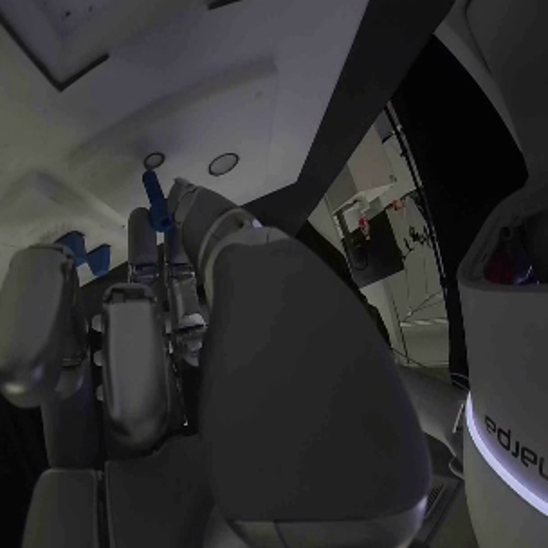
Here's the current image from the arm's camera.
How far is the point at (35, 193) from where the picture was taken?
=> 3.3 inches
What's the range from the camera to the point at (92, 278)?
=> 8.9 inches
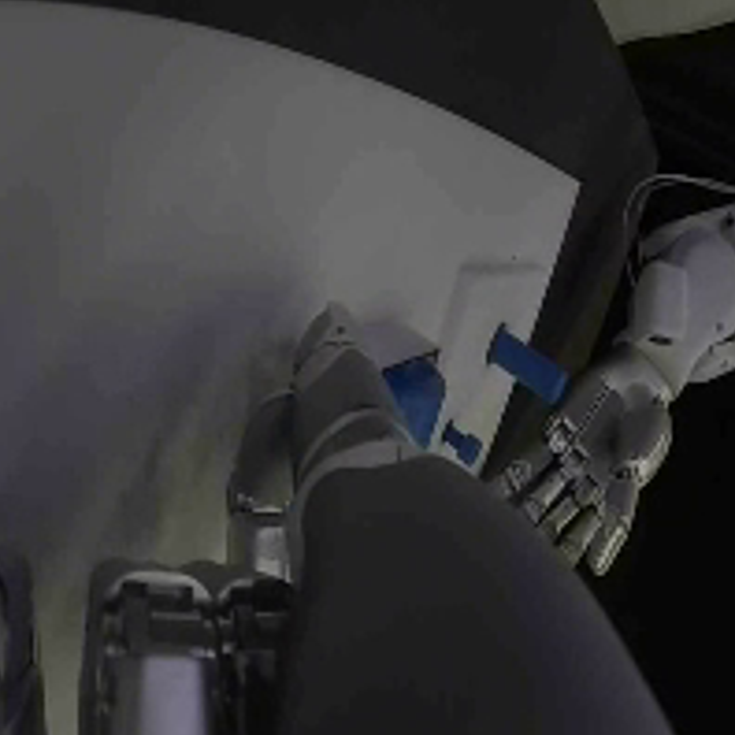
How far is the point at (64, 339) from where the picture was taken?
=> 3.8 inches
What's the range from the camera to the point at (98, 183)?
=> 3.7 inches
